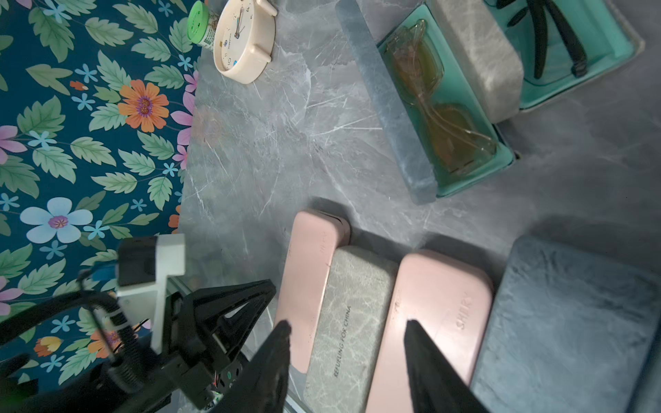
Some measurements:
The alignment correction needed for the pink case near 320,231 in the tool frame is 0.8 inches to the left and 1.9 inches down.
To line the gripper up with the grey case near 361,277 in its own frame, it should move 0.8 inches to the right and 2.5 inches down.
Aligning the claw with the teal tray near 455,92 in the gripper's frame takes 3.8 inches to the right and 3.1 inches up.
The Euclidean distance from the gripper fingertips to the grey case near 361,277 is 4.7 inches.
